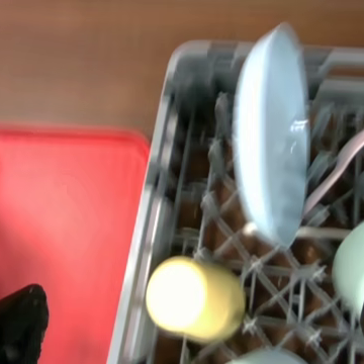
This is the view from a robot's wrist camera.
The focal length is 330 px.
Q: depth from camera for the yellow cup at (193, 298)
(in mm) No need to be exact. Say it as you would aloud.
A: two hundred sixty-two millimetres
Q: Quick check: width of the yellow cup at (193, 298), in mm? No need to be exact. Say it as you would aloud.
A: sixty-five millimetres
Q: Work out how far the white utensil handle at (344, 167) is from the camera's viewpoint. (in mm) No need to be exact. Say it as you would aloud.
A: three hundred twenty-one millimetres
